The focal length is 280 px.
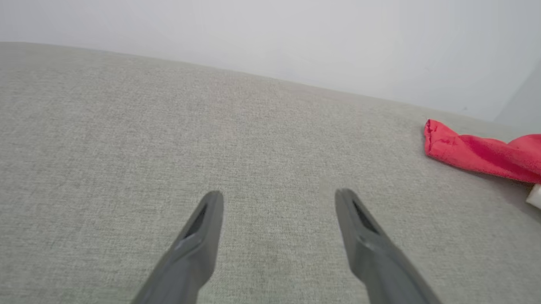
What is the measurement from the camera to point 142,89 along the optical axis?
11.43 inches

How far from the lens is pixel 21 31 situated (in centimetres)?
45.1

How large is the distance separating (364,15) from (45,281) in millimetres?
547

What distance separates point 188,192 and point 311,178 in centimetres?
9.5

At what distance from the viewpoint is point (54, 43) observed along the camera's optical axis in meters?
0.468

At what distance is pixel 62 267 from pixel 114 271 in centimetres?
2.6

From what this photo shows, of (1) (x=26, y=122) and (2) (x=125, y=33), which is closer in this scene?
(1) (x=26, y=122)

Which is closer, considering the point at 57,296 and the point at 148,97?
the point at 57,296

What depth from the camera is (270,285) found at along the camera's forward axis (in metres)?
0.158

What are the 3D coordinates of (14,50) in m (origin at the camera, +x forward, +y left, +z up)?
(0.320, 0.289, 0.115)

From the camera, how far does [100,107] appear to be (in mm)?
254

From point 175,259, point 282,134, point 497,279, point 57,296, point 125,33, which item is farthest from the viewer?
point 125,33

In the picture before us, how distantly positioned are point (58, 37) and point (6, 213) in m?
0.420

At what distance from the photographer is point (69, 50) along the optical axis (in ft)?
1.120

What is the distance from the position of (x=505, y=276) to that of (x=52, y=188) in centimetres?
31.5

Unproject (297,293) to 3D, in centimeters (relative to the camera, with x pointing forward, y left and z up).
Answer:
(15.8, -1.5, -8.0)

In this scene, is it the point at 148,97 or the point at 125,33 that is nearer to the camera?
the point at 148,97

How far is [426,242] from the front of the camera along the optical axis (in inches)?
7.91

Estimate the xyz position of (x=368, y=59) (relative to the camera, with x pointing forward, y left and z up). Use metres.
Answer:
(0.550, -0.192, 0.182)

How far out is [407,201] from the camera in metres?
0.229

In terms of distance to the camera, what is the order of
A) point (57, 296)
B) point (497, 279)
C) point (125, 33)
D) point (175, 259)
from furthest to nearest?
point (125, 33), point (497, 279), point (57, 296), point (175, 259)

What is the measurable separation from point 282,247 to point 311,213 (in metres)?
0.035

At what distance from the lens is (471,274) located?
189 mm
